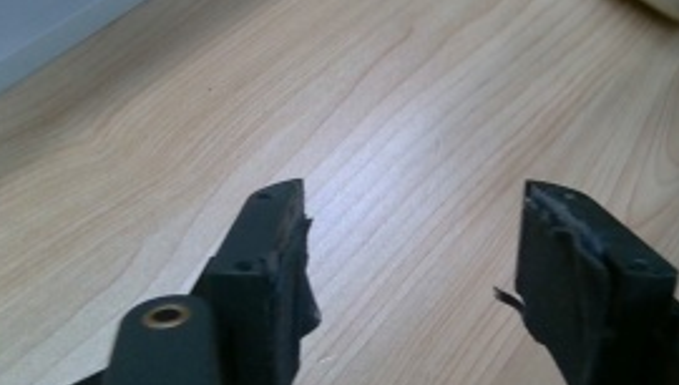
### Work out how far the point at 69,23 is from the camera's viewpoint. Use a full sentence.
From the lens, the point at 69,23 is about 0.220 metres away.

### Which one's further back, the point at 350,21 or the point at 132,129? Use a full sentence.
Comparing the point at 350,21 with the point at 132,129, the object at greater depth is the point at 350,21.

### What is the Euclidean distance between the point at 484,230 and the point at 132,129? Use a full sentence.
The estimated distance from the point at 132,129 to the point at 484,230 is 0.140 metres.

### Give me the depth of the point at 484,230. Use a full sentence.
The camera's distance to the point at 484,230 comes out to 0.208 metres.

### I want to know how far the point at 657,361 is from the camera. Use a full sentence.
From where the picture was taken, the point at 657,361 is about 0.072 metres away.

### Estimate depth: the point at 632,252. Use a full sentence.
The point at 632,252 appears at a camera distance of 0.075 metres.

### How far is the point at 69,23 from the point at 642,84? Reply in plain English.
Straight-line distance, the point at 69,23 to the point at 642,84: 0.257 metres.

